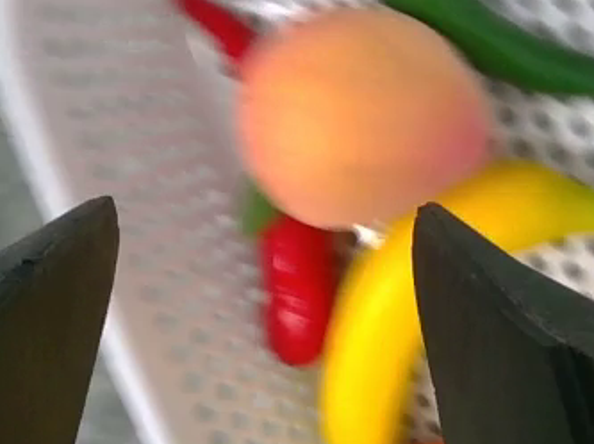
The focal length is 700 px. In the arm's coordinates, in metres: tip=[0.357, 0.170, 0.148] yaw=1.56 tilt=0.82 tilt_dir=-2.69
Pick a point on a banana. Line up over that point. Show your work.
Banana: pixel (523, 205)
Going straight down, the gripper lands at: (359, 164)
Gap right in the image ~ 0.041 m
Gap up in the image ~ -0.019 m
Image right, in the arm's axes = (cos(yaw), sin(yaw)) = (cos(1.56), sin(1.56)) = (0.011, 1.000)
Image up, in the arm's axes = (-sin(yaw), cos(yaw)) = (-1.000, 0.011)
Move = gap right * image right + gap up * image up = 0.041 * (0.011, 1.000) + (-0.019) * (-1.000, 0.011) = (0.019, 0.041) m
Target = tip + move = (0.357, 0.170) + (0.019, 0.041) = (0.376, 0.211) m
Distance to move = sqrt(0.019**2 + 0.041**2) = 0.045 m
Lined up already (within 0.02 m)? 0.045 >= 0.02, so no
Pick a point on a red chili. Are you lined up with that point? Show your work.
Red chili: pixel (297, 252)
Going straight down, the gripper lands at: (359, 164)
Gap right in the image ~ -0.038 m
Gap up in the image ~ -0.045 m
Image right, in the arm's axes = (cos(yaw), sin(yaw)) = (cos(1.56), sin(1.56)) = (0.011, 1.000)
Image up, in the arm's axes = (-sin(yaw), cos(yaw)) = (-1.000, 0.011)
Move = gap right * image right + gap up * image up = -0.038 * (0.011, 1.000) + (-0.045) * (-1.000, 0.011) = (0.045, -0.038) m
Target = tip + move = (0.357, 0.170) + (0.045, -0.038) = (0.402, 0.132) m
Distance to move = sqrt(0.045**2 + (-0.038)**2) = 0.059 m
Lined up (within 0.02 m)? 0.059 >= 0.02, so no
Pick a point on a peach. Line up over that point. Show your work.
Peach: pixel (364, 113)
Going straight down, the gripper lands at: (359, 164)
Gap right in the image ~ 0.002 m
Gap up in the image ~ 0.015 m
Image right, in the arm's axes = (cos(yaw), sin(yaw)) = (cos(1.56), sin(1.56)) = (0.011, 1.000)
Image up, in the arm's axes = (-sin(yaw), cos(yaw)) = (-1.000, 0.011)
Move = gap right * image right + gap up * image up = 0.002 * (0.011, 1.000) + 0.015 * (-1.000, 0.011) = (-0.015, 0.002) m
Target = tip + move = (0.357, 0.170) + (-0.015, 0.002) = (0.342, 0.172) m
Distance to move = sqrt((-0.015)**2 + 0.002**2) = 0.015 m
Lined up already (within 0.02 m)? 0.015 < 0.02, so yes
